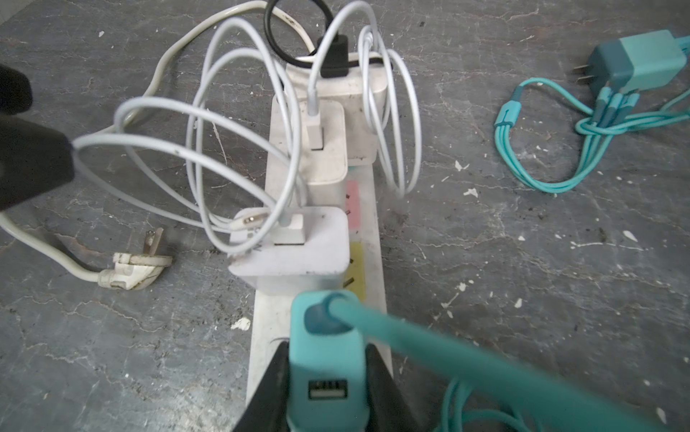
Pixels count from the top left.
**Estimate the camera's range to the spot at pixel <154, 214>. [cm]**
20.2 cm.

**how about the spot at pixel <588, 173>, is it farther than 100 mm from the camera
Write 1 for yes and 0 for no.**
1

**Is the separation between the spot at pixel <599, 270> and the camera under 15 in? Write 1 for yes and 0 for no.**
1

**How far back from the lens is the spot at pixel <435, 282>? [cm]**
17.1 cm.

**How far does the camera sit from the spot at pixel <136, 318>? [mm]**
172 mm.

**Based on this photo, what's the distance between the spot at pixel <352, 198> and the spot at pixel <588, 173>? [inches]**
7.2 in.

